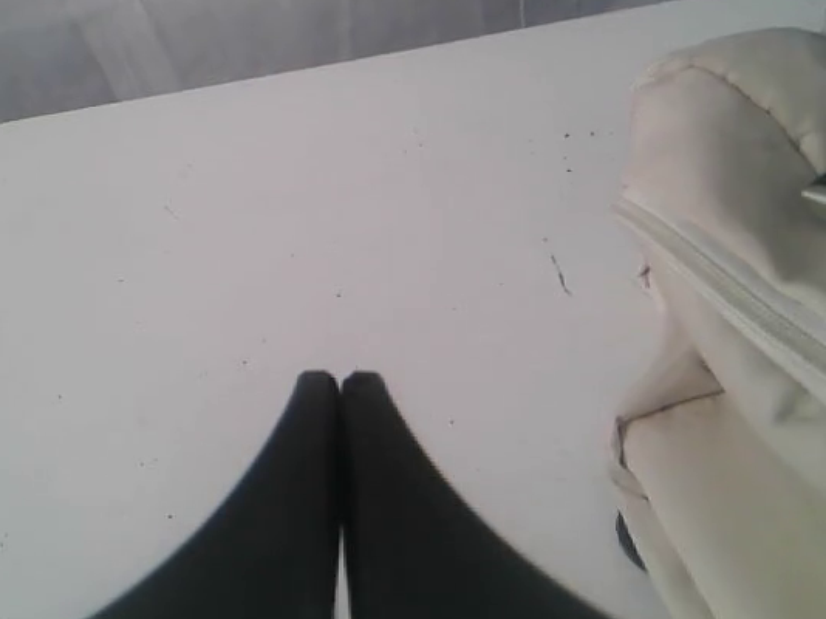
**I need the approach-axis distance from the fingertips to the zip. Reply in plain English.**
About 6.5 centimetres.

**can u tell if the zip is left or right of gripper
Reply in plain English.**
It's right for the zip.

